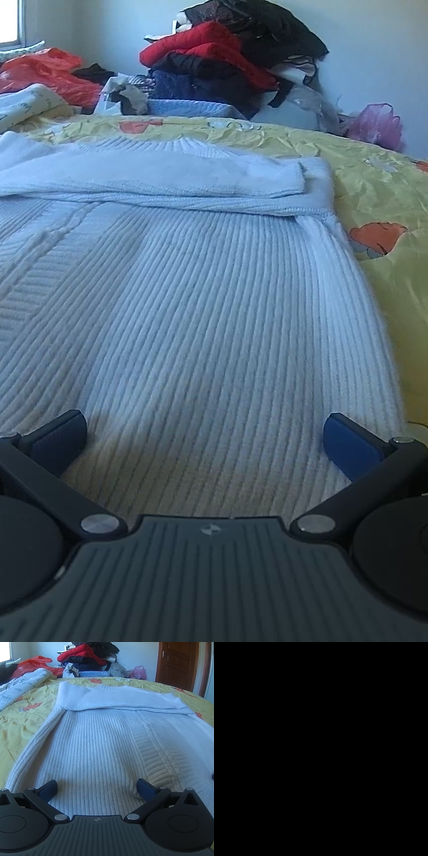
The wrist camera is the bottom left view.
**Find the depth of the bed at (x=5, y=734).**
8.4 inches

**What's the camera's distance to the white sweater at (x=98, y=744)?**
7.8 inches

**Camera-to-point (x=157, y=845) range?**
1.5 inches

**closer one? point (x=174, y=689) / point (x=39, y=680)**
Point (x=39, y=680)

